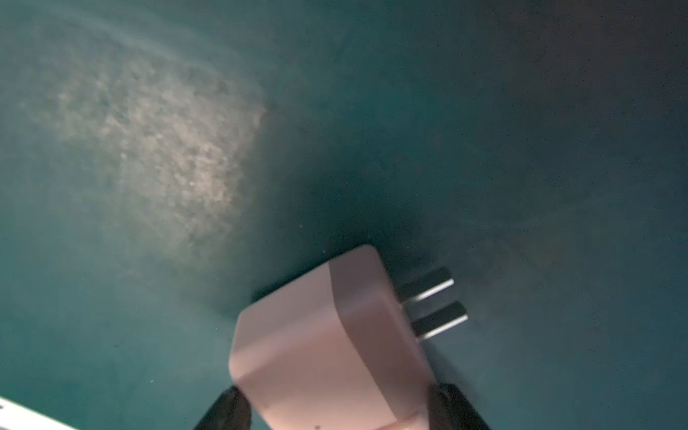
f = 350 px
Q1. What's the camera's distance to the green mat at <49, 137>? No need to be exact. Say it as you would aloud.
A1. Eight centimetres.

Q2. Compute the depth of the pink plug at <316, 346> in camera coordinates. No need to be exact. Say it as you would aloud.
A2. Nine centimetres.

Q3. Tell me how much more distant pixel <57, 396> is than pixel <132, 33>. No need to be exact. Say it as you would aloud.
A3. Three centimetres.

